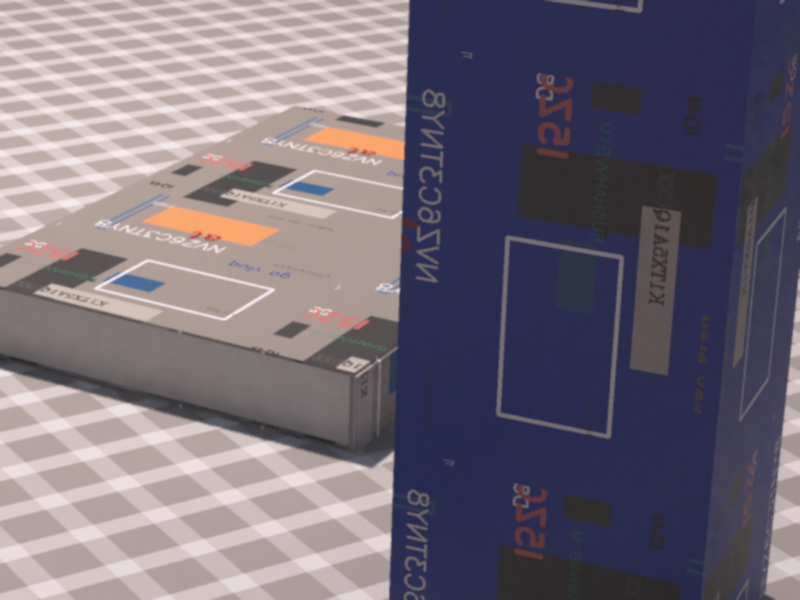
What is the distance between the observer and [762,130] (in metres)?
0.442

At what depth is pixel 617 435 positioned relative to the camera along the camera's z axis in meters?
0.461

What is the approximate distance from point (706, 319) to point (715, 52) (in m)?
0.054

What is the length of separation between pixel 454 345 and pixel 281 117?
1.110 feet

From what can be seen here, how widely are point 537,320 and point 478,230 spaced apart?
0.022 metres

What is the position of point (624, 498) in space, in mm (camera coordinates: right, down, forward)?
(46, 41, 465)

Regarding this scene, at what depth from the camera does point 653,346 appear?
451 mm

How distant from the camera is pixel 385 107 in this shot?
88.8cm

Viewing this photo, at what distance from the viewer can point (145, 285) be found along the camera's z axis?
0.642 metres

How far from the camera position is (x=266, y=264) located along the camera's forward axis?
2.167ft

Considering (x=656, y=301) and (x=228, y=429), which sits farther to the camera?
(x=228, y=429)

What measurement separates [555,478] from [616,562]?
2.2cm

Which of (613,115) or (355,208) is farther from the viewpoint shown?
(355,208)

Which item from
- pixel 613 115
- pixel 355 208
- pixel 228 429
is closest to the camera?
pixel 613 115

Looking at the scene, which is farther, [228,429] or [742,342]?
[228,429]

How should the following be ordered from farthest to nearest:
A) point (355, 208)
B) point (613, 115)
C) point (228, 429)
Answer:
1. point (355, 208)
2. point (228, 429)
3. point (613, 115)

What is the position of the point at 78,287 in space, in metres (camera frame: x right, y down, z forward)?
(-0.091, -0.004, 0.639)

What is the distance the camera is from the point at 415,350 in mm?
473

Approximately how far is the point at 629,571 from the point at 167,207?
0.277 metres

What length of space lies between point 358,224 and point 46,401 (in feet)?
0.404

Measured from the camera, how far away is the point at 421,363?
0.473 m

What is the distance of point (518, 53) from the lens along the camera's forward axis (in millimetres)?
441

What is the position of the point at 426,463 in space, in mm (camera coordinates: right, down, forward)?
(6, 35, 481)
